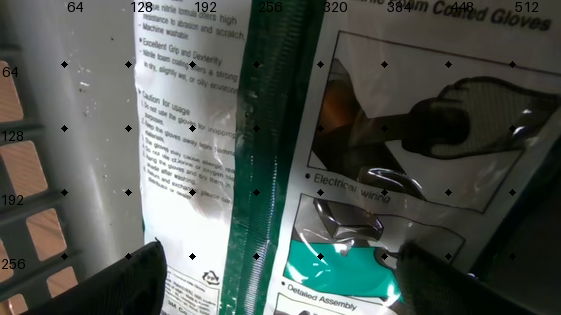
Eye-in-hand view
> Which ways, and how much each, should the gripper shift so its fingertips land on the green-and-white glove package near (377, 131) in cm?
2.9 centimeters to the right / 4.1 centimeters up / 1.0 centimeters forward
